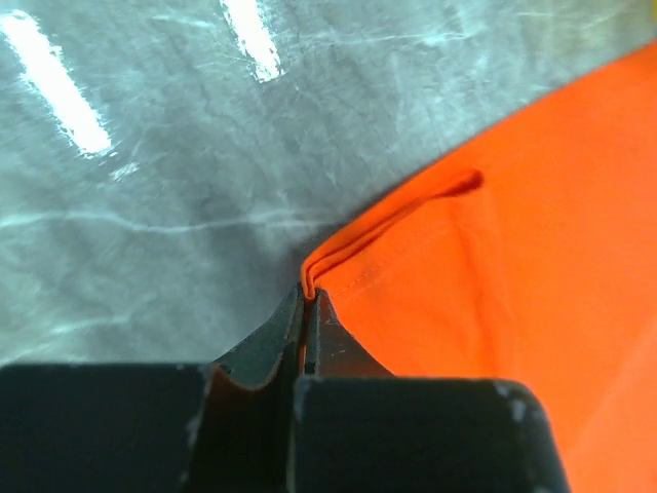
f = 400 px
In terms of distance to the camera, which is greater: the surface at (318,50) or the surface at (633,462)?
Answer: The surface at (633,462), by depth.
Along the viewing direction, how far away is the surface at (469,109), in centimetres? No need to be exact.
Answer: Looks like 17 cm.
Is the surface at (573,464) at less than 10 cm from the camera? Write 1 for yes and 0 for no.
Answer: 0
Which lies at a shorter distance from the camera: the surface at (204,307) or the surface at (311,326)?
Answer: The surface at (311,326), by the look of it.
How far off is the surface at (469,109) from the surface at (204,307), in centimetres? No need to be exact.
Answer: About 14 cm, straight-line.
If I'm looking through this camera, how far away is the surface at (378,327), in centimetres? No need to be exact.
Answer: About 19 cm from the camera.
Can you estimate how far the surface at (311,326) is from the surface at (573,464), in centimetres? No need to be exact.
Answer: I'd say 29 cm.
